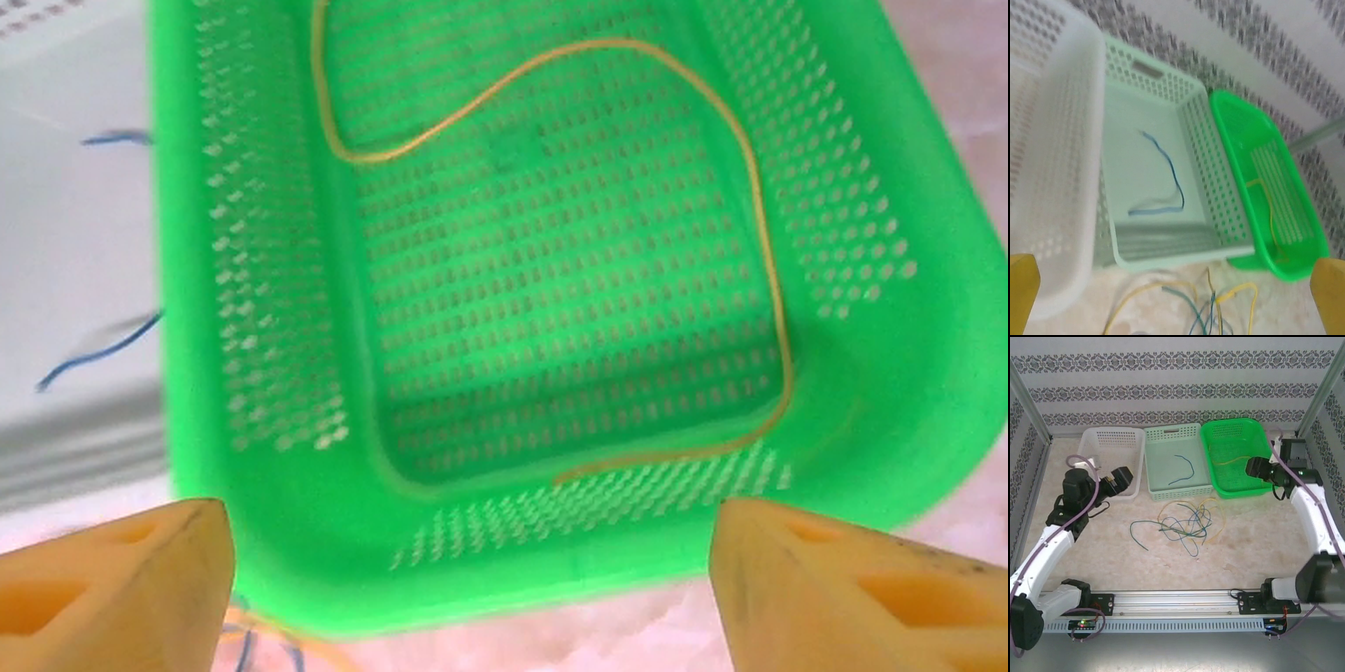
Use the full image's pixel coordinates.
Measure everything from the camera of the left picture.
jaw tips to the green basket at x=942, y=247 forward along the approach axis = 4.1 in
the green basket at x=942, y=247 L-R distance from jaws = right: 5.1 in
